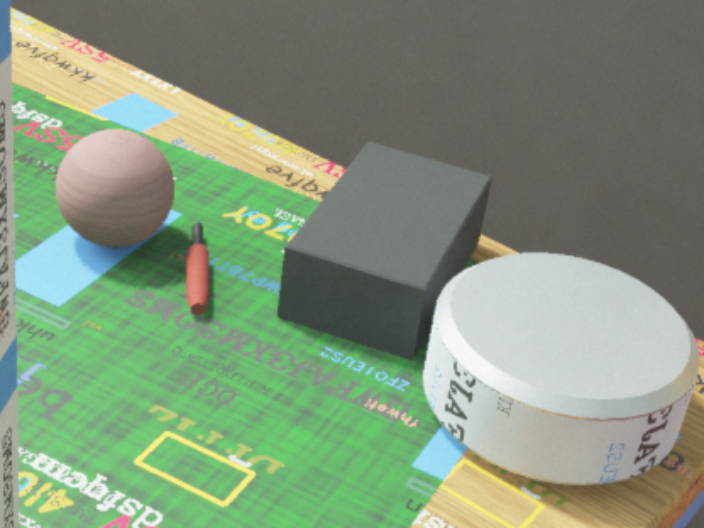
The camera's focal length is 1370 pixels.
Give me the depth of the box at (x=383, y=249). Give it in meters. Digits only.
0.467
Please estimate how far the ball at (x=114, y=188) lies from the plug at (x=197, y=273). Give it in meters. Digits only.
0.041
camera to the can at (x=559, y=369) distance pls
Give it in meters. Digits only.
0.416
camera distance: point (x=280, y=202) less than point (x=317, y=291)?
No
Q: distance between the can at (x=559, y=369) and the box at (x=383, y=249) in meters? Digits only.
0.081
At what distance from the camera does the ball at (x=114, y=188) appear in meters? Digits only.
0.475
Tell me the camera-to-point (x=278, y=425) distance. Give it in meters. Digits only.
0.432
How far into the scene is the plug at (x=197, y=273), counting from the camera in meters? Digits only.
0.482
